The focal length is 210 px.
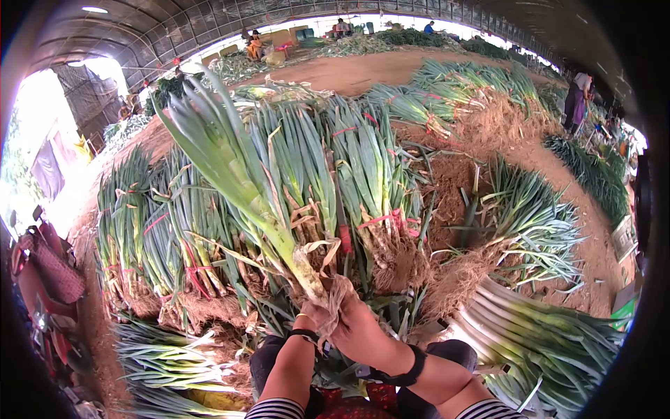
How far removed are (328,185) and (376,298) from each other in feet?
1.57

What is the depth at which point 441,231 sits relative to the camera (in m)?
1.02

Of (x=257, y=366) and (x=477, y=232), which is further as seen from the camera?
(x=477, y=232)

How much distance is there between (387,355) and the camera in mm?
201

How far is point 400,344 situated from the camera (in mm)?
223

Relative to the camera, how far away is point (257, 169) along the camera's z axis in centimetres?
28.3

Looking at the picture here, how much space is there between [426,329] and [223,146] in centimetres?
73.4

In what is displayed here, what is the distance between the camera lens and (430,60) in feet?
5.87

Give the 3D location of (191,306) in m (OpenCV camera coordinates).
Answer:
(-0.546, 0.417, 0.671)

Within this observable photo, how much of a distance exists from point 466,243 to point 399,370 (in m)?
0.98

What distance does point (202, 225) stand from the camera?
2.736ft

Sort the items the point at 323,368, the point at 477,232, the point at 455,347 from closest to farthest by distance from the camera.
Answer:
the point at 455,347
the point at 323,368
the point at 477,232

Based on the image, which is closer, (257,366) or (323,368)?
(257,366)

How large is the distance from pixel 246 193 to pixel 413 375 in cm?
32.6

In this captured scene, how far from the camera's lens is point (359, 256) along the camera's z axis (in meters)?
0.81

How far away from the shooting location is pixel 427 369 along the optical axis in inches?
7.89

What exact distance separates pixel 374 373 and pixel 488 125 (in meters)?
1.98

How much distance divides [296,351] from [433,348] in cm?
29.5

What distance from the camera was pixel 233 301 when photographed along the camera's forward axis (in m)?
0.76

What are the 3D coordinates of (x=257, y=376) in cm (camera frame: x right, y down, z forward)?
(-15.0, 37.8, 33.7)

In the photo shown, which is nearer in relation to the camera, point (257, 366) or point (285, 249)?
point (285, 249)

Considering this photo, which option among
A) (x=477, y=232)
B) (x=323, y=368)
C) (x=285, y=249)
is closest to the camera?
(x=285, y=249)

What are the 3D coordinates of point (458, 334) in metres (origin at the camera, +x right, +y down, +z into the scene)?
(0.372, 0.368, 0.437)
